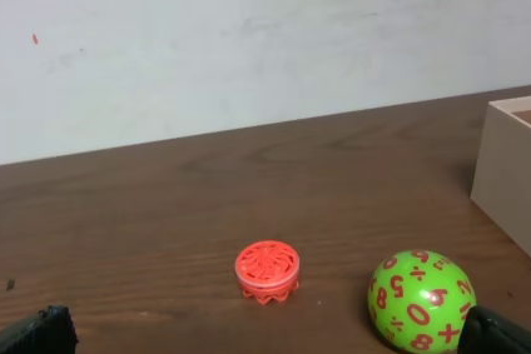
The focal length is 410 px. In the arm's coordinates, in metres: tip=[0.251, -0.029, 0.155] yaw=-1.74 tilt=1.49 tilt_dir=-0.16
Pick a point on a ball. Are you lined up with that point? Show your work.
Ball: pixel (421, 302)
Going straight down, the gripper lands: below the picture
Offset right in the picture ≈ 0.083 m
Offset up in the picture ≈ 0.101 m
Picture right, in the arm's axes = (cos(yaw), sin(yaw)) = (cos(-1.74), sin(-1.74)) = (-0.168, -0.986)
Picture up, in the arm's axes = (-sin(yaw), cos(yaw)) = (0.986, -0.168)
Move = offset right · picture right + offset up · picture up = 0.083 · (-0.168, -0.986) + 0.101 · (0.986, -0.168) = (0.086, -0.099) m
Target = tip + move = (0.251, -0.029) + (0.086, -0.099) = (0.337, -0.128) m
Distance to move = √(0.086² + (-0.099)²) = 0.131 m
Lined up (within 0.02 m)? 0.131 ≥ 0.02, so no
